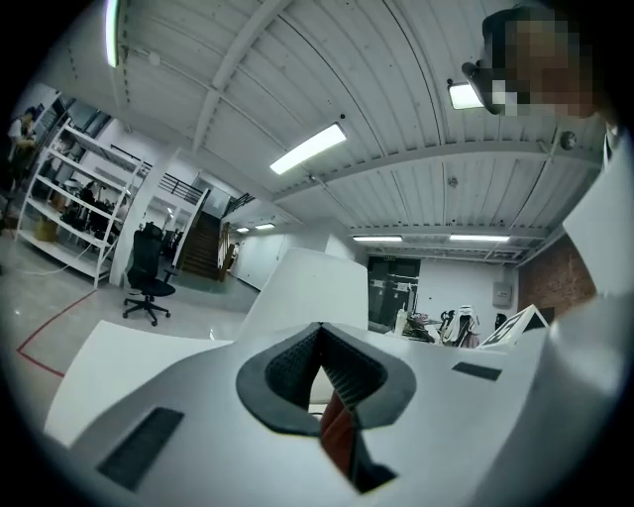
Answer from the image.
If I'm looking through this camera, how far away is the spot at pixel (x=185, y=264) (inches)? 149.1
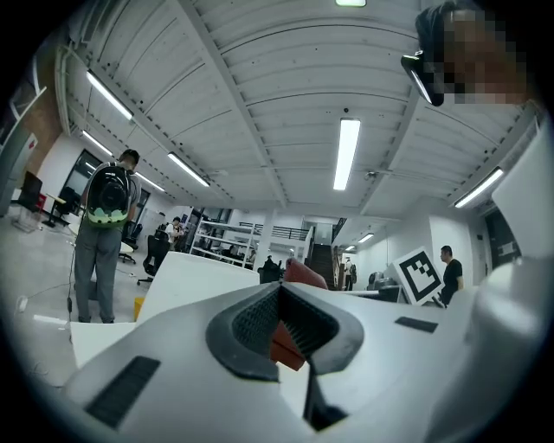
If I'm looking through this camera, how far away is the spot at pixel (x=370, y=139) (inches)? 56.6
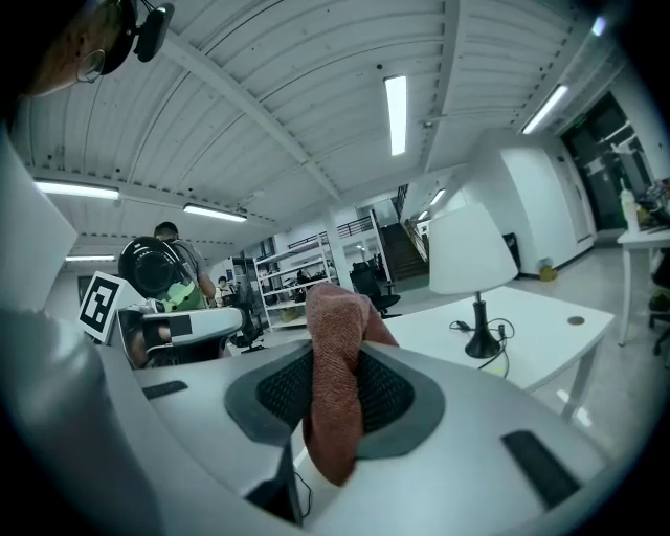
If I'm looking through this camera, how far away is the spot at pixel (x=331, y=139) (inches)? 76.9
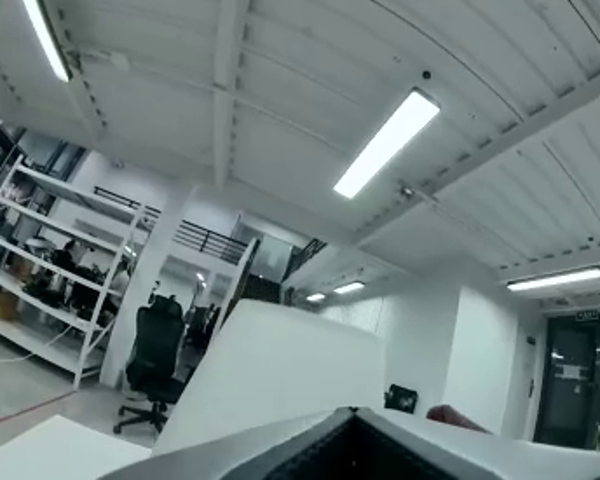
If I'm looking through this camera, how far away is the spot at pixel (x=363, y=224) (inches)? 141.0
